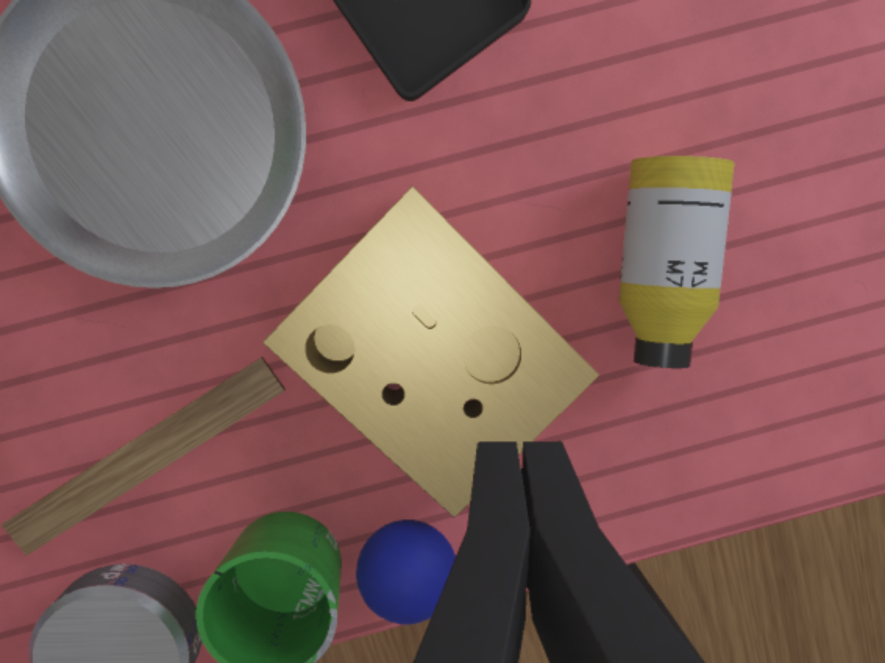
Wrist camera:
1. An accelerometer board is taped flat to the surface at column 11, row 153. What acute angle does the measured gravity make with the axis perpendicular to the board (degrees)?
34
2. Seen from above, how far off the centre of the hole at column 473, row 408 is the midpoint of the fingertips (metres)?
0.05
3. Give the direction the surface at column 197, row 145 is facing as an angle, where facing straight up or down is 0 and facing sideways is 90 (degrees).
0
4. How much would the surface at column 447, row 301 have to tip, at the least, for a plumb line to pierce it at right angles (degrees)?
0
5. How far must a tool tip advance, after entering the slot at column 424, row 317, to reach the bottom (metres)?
0.01
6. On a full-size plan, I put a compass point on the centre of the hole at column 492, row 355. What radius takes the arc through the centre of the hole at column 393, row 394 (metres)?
0.05
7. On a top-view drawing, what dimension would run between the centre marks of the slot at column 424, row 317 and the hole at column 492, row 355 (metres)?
0.04
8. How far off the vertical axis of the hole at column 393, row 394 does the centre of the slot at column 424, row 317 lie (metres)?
0.04
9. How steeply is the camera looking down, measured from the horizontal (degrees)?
82
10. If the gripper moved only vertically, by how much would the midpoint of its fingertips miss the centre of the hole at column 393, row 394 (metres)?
0.05
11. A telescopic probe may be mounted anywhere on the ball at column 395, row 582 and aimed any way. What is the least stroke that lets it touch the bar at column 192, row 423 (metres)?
0.09
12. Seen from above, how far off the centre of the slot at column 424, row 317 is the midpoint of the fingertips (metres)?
0.01
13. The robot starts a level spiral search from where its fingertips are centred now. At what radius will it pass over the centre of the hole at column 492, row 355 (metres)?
0.03
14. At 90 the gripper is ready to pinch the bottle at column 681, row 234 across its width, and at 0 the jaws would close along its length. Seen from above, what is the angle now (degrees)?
87
